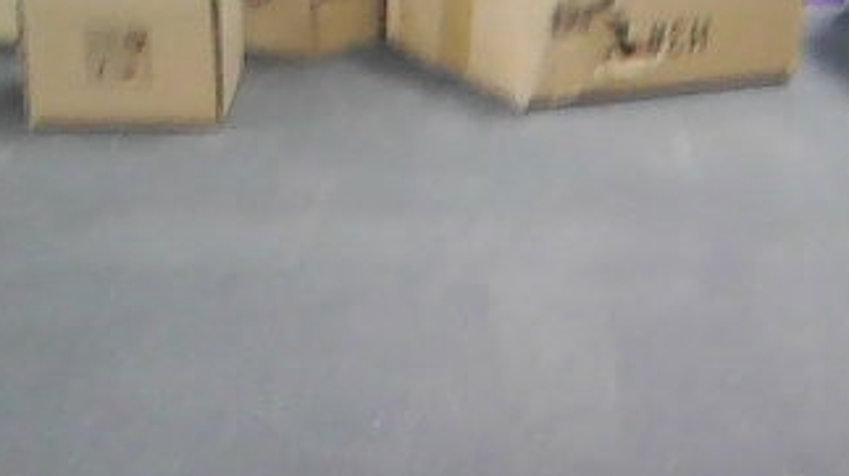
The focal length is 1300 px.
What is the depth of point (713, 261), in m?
0.653
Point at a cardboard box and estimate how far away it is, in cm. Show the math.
Position in the image: (674, 14)
Endpoints: (389, 17), (799, 26)
Size in pixels = √((799 - 389)² + (26 - 17)²) = 410 px
Real size ≈ 33.2 cm
Depth = focal length × real size / size in pixels = 1300 × 33.2 / 410 = 105.3 cm
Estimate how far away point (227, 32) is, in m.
0.854
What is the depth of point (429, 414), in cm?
49.7
